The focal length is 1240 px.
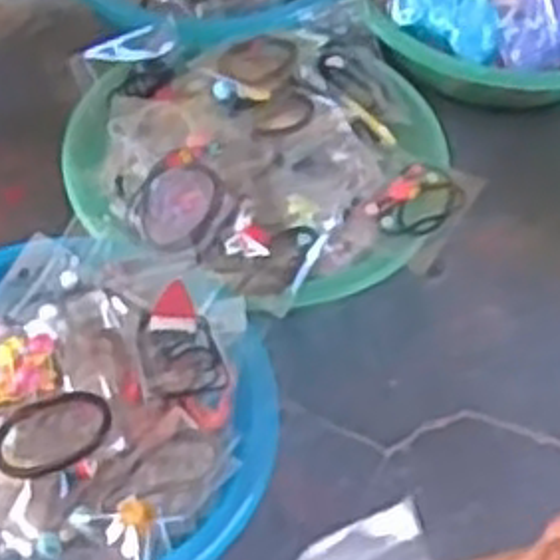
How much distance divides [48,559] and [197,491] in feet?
0.273

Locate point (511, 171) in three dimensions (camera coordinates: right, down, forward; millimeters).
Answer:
(162, -77, 893)

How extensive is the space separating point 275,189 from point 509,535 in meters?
0.238

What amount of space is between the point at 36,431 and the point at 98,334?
0.063 meters

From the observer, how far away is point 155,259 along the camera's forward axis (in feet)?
2.351

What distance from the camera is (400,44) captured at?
0.871 metres

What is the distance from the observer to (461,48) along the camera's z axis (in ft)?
2.853

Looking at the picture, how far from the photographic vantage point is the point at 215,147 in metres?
0.757

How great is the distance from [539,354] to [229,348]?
0.222 metres

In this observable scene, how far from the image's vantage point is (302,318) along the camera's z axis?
76.1 centimetres

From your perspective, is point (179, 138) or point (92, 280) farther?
point (179, 138)

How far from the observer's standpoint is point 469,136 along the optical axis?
2.968 feet

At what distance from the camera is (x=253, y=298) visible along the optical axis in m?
0.704

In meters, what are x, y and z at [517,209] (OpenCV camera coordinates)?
(0.163, -0.050, 0.881)

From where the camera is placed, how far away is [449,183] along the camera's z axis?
77.6 centimetres

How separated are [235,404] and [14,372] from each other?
11.8 cm

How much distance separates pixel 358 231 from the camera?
0.758 meters

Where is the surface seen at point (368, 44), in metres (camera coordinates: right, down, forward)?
(0.058, -0.154, 0.818)

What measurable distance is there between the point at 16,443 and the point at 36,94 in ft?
1.161
